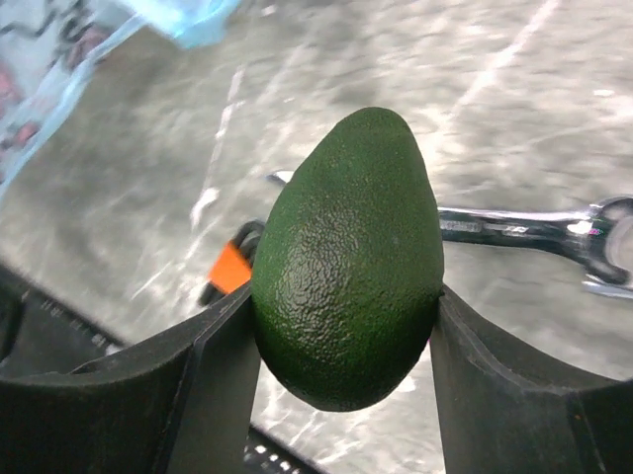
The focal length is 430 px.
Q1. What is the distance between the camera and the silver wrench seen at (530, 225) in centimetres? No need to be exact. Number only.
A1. 20

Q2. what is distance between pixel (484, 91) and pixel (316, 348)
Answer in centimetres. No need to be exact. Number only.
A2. 17

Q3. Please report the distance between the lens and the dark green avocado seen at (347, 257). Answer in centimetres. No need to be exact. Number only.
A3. 11

